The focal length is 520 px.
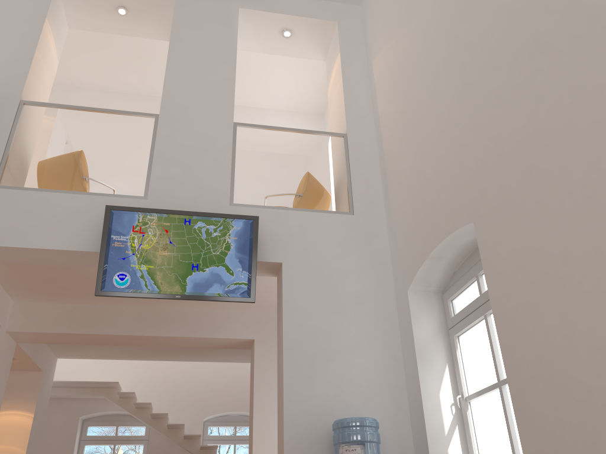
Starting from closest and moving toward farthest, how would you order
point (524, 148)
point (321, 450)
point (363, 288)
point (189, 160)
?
point (524, 148) → point (321, 450) → point (363, 288) → point (189, 160)

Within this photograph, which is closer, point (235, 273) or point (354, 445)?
point (354, 445)

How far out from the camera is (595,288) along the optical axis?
8.29ft

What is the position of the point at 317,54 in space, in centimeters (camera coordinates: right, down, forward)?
(21, -246, 748)

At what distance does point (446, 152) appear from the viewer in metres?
4.24

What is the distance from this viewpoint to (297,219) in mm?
5370

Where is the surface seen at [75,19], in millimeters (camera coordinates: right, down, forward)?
(-2969, -2714, 6847)

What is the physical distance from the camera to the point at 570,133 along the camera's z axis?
2776 mm

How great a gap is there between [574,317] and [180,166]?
397cm

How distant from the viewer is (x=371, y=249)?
5.36 metres

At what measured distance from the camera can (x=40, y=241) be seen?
4.74 m

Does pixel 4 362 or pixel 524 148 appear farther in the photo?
pixel 4 362

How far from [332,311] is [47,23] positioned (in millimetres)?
4690

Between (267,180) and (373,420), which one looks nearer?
(373,420)

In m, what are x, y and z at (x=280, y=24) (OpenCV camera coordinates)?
(-0.30, -2.71, 7.01)

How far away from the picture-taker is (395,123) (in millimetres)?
5510

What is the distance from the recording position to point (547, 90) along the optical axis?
3002mm

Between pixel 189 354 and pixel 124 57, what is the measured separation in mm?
4998

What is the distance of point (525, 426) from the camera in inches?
118

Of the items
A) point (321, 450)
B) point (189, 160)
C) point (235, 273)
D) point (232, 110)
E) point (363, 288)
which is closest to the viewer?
point (321, 450)

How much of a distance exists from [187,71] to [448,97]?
3179 millimetres

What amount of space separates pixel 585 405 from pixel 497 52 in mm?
2299

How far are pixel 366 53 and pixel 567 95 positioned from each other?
4272mm
